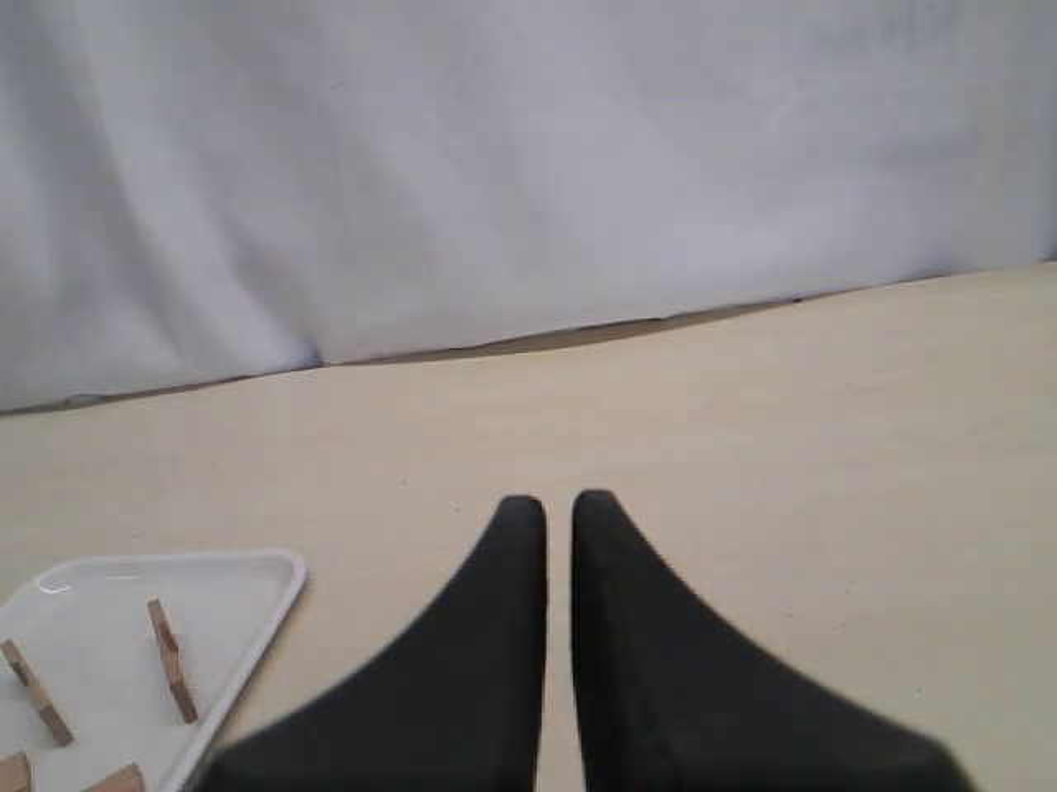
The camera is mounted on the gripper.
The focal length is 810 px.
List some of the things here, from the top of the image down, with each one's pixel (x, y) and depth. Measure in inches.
white curtain: [192, 190], 27.2 in
white tray: [83, 626], 18.9 in
brown wooden block: [165, 641], 17.0 in
brown wooden block: [43, 705], 15.8 in

